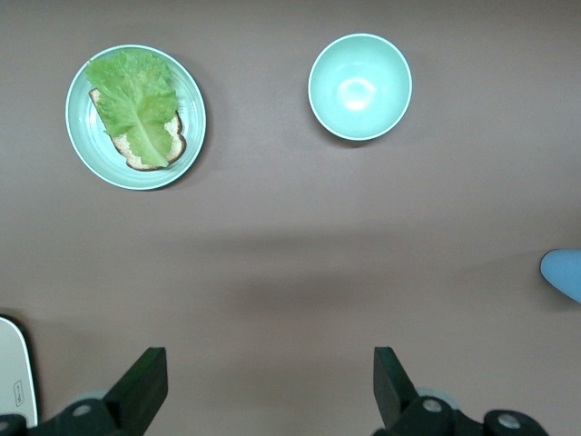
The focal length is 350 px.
From the viewpoint of this photo, the stacked blue cups at (565, 273) is 48.2 centimeters away.
The estimated depth of the surface at (518, 20) from the camera is 49.4 centimeters.
Along the camera's viewing axis, the surface at (86, 89) is 50.6 centimeters out.
The surface at (344, 34) has a depth from the camera of 50.0 centimeters.
The distance from the camera to the surface at (255, 283) is 55.4 centimeters.
Looking through the camera, the surface at (323, 226) is about 53.9 centimeters away.
From the surface at (323, 226) to the surface at (455, 256) it is 21.0 centimeters.
